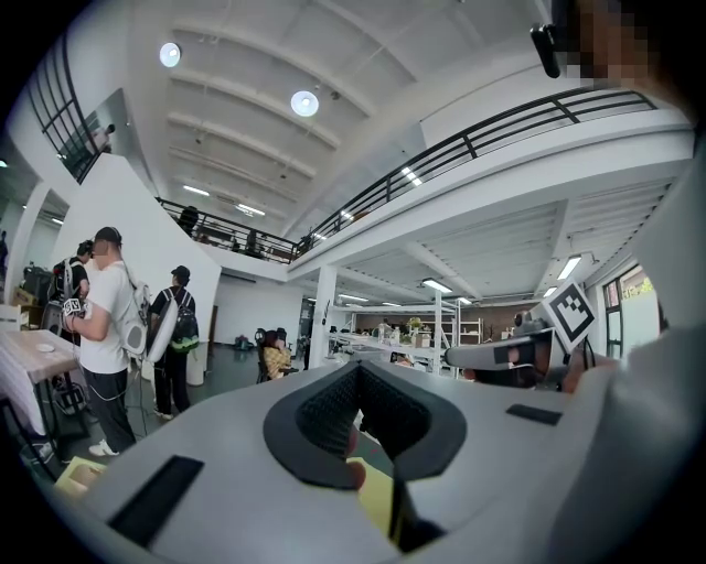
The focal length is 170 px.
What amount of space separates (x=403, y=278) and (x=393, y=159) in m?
3.527

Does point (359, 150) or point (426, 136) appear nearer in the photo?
point (426, 136)

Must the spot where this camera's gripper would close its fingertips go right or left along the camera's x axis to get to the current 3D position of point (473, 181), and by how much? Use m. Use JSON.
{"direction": "right", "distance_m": 1.059}

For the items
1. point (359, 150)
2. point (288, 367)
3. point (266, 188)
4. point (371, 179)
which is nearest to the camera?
point (288, 367)

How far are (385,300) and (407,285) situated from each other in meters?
1.400

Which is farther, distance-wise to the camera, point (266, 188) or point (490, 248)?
point (266, 188)

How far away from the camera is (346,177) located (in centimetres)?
408.7

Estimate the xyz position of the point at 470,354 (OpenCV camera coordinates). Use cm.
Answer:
(13.4, 9.0, 16.5)

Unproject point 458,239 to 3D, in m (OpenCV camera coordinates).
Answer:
(1.492, -0.570, 2.206)

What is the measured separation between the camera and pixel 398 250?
9.274ft

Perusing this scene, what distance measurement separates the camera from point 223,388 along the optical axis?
79.63 inches

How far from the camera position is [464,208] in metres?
1.272

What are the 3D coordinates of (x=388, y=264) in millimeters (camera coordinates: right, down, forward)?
(690, -287, 3539)

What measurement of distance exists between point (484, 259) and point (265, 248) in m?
6.060

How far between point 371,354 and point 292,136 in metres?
6.114

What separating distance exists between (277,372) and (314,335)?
3.284 ft

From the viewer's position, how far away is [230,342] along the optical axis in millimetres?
4485

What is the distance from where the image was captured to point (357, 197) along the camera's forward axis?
3.027m

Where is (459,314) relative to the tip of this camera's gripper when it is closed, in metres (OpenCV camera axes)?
(1.142, 0.355, 1.571)

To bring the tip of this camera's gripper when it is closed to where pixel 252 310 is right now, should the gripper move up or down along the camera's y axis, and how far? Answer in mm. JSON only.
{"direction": "down", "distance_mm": 1039}

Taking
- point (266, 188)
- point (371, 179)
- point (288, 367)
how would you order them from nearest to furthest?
point (288, 367), point (371, 179), point (266, 188)

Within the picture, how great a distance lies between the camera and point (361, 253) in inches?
95.91

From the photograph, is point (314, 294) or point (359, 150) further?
point (314, 294)

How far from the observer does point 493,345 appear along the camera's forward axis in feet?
0.496

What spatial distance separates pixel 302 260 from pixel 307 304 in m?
3.047

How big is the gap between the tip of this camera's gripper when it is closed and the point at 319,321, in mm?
2892

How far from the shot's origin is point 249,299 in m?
5.111
